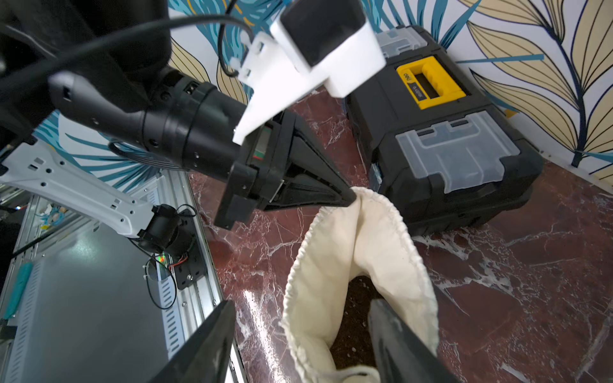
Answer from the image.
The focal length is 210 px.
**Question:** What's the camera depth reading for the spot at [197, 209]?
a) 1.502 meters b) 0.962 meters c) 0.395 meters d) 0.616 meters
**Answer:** d

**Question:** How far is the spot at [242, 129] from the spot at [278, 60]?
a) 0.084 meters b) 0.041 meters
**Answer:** b

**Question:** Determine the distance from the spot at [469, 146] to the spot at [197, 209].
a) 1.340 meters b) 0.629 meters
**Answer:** b

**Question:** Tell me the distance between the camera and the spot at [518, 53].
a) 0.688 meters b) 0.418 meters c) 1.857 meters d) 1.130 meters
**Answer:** b

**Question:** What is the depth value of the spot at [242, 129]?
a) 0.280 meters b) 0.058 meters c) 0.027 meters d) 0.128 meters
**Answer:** d

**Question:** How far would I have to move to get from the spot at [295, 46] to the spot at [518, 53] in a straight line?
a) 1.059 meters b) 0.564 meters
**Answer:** b

